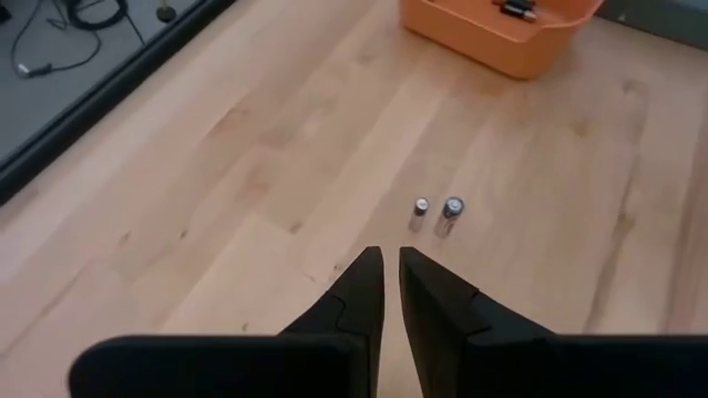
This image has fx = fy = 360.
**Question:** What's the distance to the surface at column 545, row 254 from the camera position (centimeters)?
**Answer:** approx. 29.8 cm

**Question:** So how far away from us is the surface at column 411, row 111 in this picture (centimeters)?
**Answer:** approx. 37.2 cm

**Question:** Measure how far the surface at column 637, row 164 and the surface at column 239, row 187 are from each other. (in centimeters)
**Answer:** approx. 37.7 cm

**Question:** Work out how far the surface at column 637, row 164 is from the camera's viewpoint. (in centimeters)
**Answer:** approx. 33.6 cm

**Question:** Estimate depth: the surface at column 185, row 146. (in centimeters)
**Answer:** approx. 35.8 cm

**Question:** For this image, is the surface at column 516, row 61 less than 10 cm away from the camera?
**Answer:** nope

